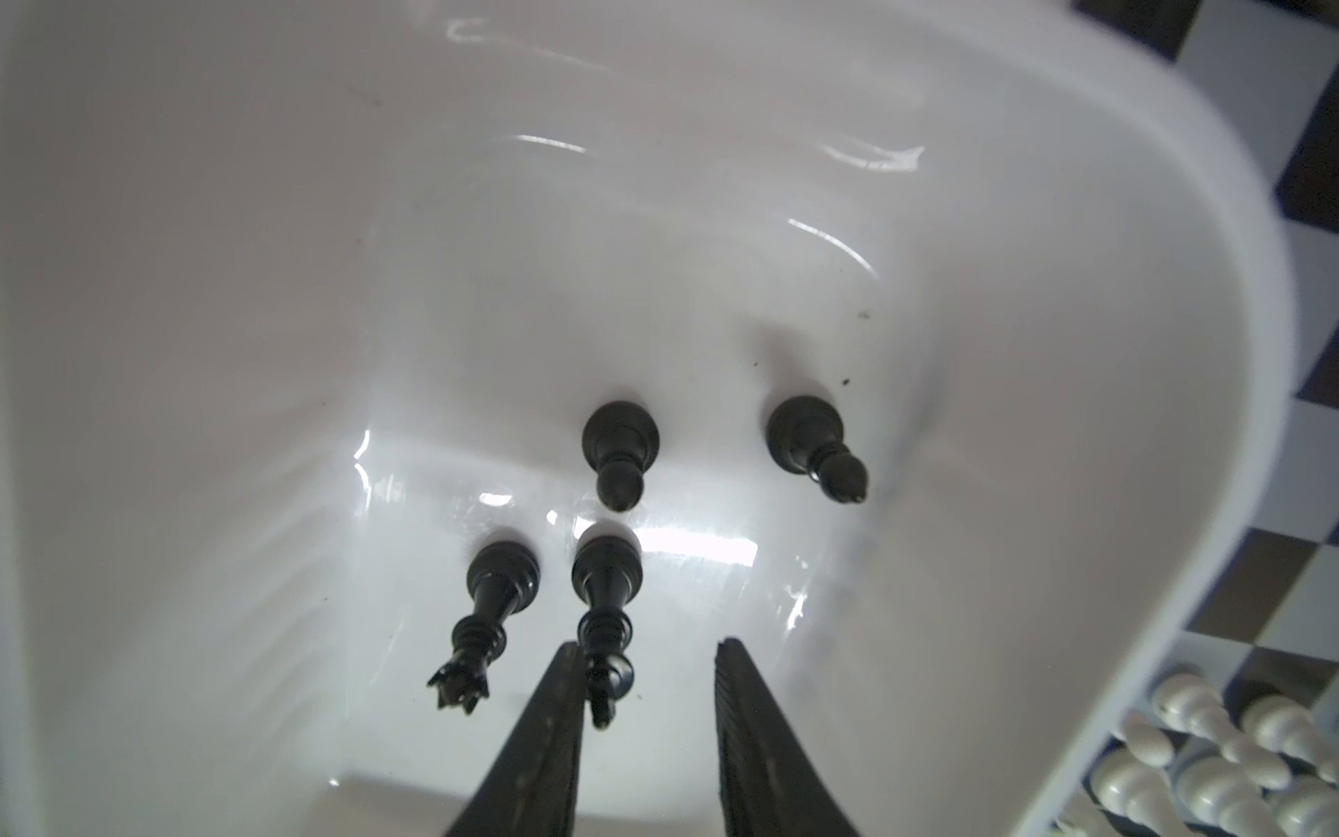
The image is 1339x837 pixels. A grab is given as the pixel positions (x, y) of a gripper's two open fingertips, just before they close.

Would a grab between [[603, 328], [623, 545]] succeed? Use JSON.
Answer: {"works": true}

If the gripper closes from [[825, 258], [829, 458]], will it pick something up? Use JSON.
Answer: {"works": false, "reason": "misses"}

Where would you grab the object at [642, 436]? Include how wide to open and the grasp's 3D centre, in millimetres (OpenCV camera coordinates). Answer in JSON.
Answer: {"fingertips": [[547, 442], [692, 444]], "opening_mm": 36, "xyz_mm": [-8, 9, 118]}

